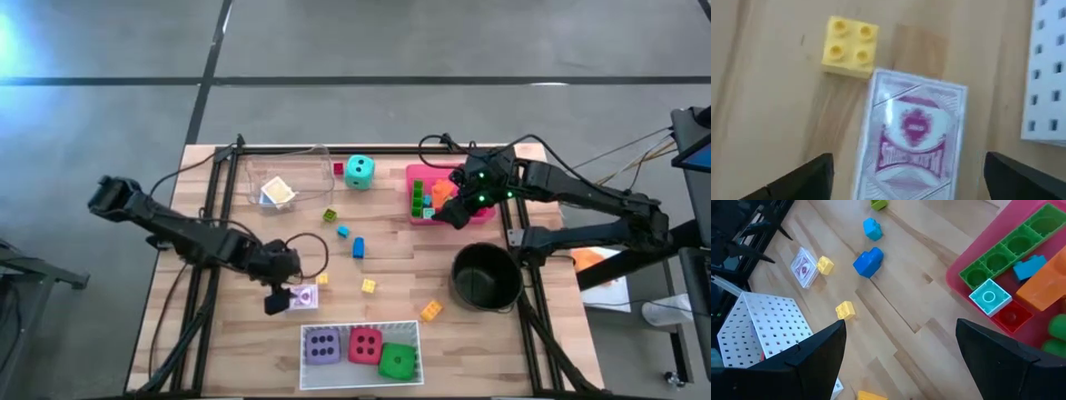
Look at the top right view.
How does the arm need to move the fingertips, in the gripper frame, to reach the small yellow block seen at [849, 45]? Looks like 34 millimeters to the left, 41 millimeters up and 72 millimeters forward.
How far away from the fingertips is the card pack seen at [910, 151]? Roughly 57 millimeters.
